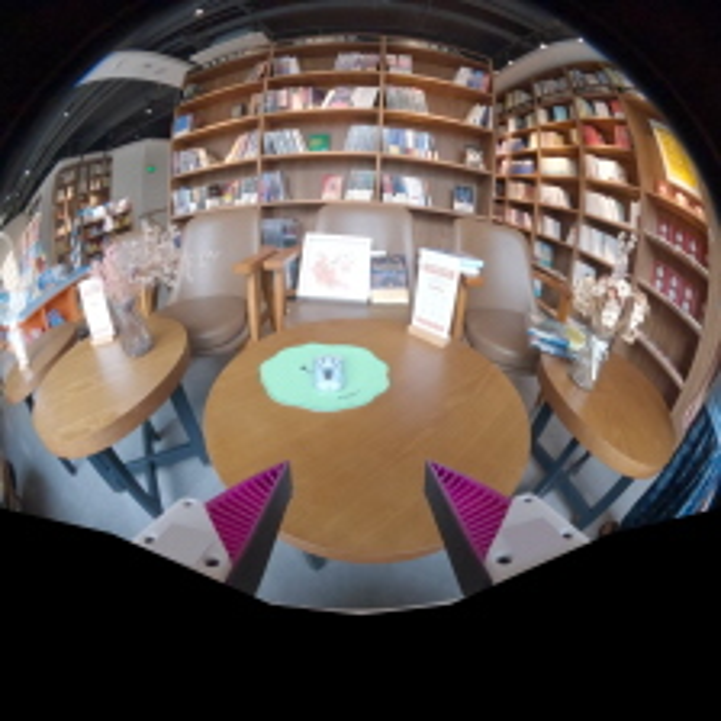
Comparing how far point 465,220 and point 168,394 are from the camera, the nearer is point 168,394.
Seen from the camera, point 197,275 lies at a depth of 116.6 cm.
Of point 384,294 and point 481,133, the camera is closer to point 384,294.
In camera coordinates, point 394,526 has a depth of 29.9 cm.
